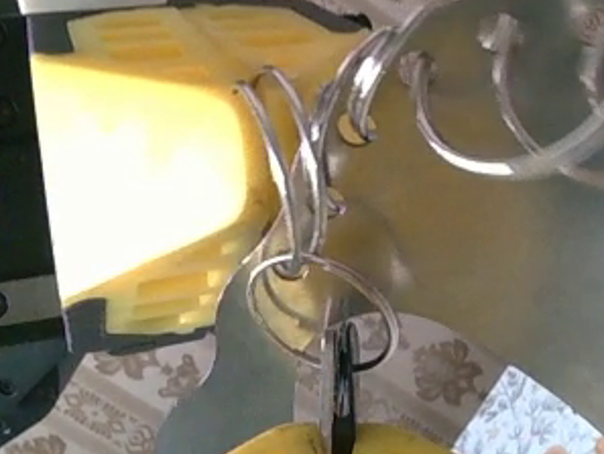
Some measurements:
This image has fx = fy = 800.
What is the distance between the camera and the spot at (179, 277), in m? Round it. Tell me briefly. The spot at (179, 277) lies at roughly 0.10 metres from the camera.
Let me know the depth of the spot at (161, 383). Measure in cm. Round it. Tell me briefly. In this image, the depth of the spot at (161, 383) is roughly 76 centimetres.
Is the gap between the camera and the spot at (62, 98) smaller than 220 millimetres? yes
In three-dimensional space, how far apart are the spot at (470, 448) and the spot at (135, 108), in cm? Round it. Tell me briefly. Measured point to point, the spot at (470, 448) and the spot at (135, 108) are 65 centimetres apart.
